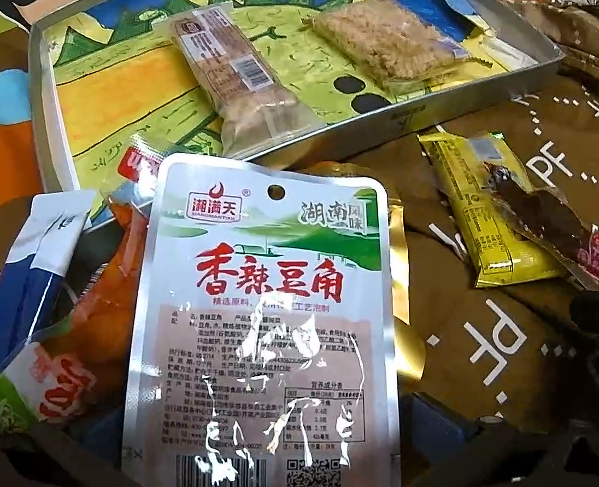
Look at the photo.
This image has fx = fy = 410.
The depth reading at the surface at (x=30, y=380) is 9.4cm.
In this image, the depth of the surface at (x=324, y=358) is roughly 13.8cm.
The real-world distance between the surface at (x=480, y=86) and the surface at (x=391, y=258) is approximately 12.9cm.
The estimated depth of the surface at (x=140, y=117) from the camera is 23.1cm.
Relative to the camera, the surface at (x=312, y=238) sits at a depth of 15.9cm.
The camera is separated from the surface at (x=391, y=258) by 17.3cm.
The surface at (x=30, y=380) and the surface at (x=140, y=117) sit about 18.3cm from each other.
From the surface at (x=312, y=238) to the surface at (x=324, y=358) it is 4.7cm.
